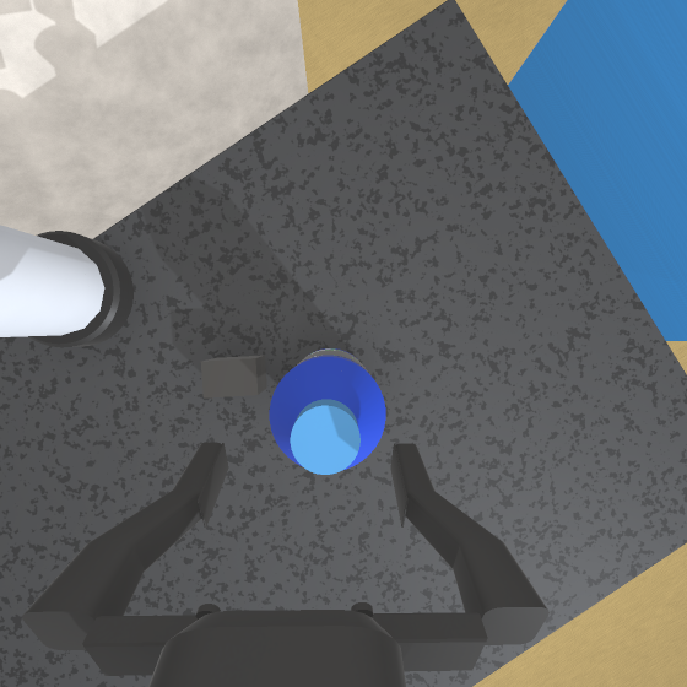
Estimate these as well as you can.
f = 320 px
Which object lies further away from the lens, the bottle at pixel (x=326, y=421) or the point at (x=507, y=414)?
the point at (x=507, y=414)
Looking at this photo, what's the depth of the point at (x=280, y=120)?
It's 26.5 cm away.
What is the distance between the camera and the point at (x=605, y=615)?
104.7 cm from the camera.
What's the camera's distance to the point at (x=433, y=71)?
Somewhere near 26.6 cm.
Figure out whether the point at (x=638, y=167) or the point at (x=306, y=118) is nearer the camera.
Should be the point at (x=306, y=118).
Depth of the point at (x=568, y=304) from the viewer?
Somewhere near 27.6 cm.
Length of the straight line joining the point at (x=638, y=167) and the bottle at pixel (x=326, y=421)?
Approximately 59.5 cm.
